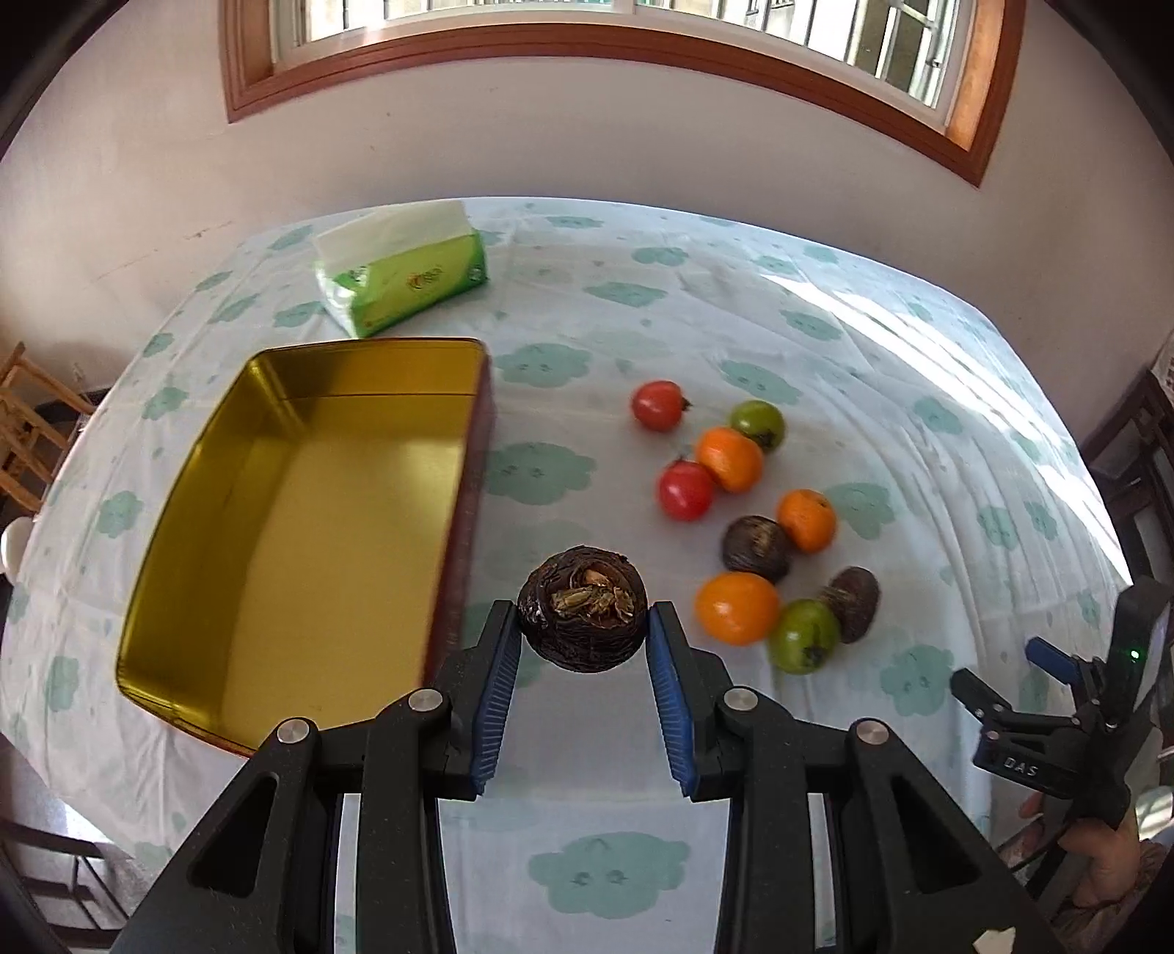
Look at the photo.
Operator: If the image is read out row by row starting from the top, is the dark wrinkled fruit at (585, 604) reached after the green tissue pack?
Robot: Yes
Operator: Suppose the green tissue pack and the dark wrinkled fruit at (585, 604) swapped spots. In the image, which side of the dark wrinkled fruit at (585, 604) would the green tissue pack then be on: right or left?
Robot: Right
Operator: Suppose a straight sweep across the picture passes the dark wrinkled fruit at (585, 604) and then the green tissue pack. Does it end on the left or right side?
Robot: Left
